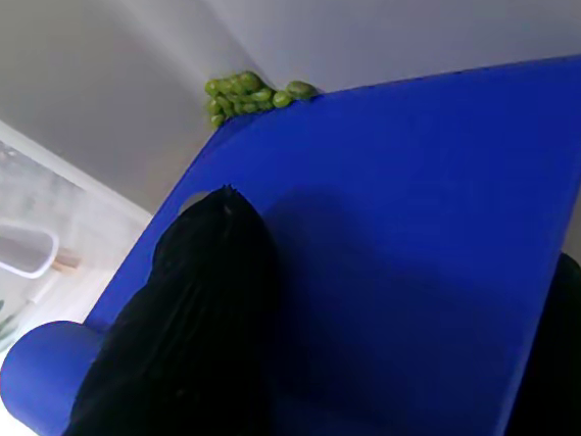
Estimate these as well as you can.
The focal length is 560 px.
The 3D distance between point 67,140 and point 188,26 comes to 4 cm.
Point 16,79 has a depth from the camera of 13 cm.
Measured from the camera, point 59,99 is 14 cm away.
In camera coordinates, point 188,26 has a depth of 14 cm.
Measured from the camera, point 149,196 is 17 cm away.
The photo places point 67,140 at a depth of 15 cm.
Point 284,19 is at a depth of 13 cm.
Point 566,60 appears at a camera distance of 10 cm.
